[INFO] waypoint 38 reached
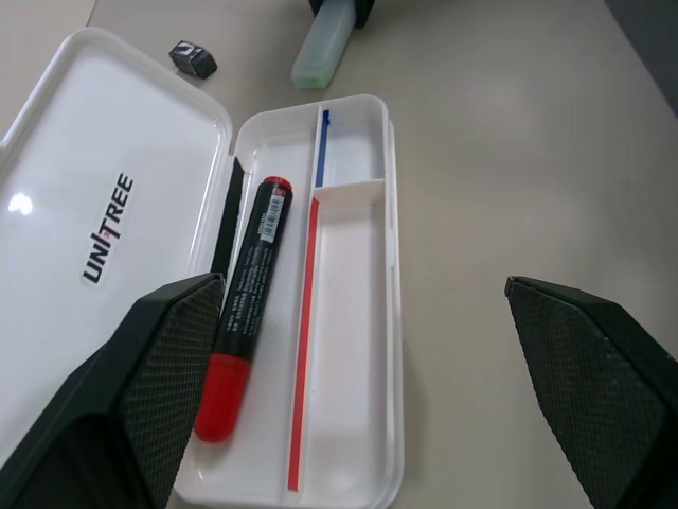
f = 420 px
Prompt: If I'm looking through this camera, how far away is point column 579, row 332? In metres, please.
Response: 0.072 m

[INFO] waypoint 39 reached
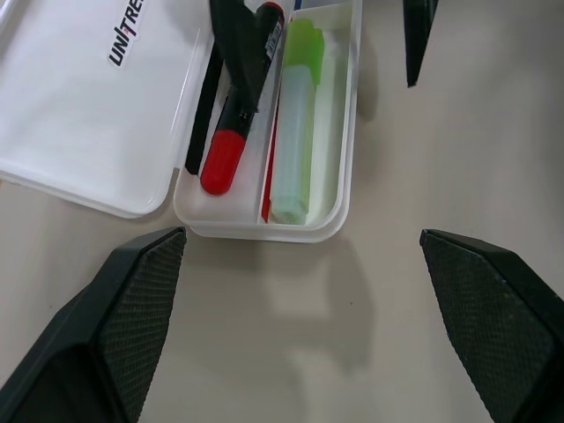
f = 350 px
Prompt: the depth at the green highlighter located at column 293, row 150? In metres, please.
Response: 0.154 m

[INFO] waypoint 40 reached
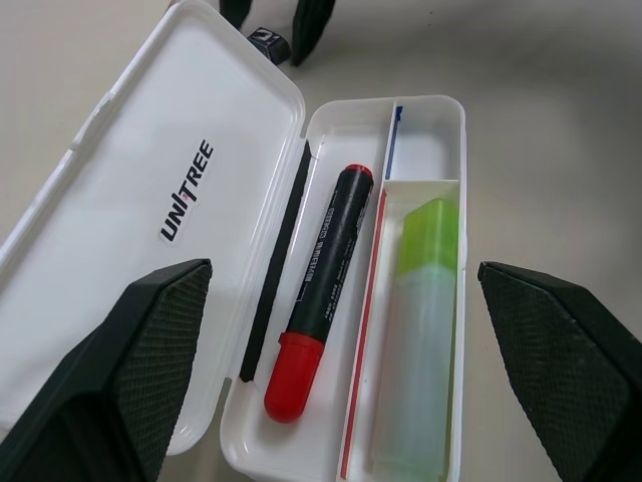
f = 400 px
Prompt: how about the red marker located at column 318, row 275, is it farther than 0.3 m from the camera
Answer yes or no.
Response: no

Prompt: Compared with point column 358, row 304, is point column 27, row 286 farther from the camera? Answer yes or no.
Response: no

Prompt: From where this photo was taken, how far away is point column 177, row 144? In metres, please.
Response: 0.148 m

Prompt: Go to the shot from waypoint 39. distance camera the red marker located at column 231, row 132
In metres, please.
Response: 0.164 m

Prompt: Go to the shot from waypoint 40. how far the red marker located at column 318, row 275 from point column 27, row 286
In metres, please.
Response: 0.094 m

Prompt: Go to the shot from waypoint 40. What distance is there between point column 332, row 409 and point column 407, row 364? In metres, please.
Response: 0.032 m

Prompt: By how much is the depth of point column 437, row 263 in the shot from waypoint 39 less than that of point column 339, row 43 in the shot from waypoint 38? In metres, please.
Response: 0.151 m

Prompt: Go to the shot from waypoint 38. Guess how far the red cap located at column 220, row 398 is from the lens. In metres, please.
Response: 0.147 m

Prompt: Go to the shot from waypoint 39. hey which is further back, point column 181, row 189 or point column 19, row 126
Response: point column 181, row 189

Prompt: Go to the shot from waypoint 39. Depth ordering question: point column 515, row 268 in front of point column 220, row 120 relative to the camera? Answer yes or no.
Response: yes

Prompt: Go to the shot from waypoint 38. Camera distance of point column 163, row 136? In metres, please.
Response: 0.184 m

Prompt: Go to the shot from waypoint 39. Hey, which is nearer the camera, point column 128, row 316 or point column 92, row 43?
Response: point column 128, row 316

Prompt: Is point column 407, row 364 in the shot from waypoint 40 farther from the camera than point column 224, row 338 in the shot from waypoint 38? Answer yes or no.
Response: no

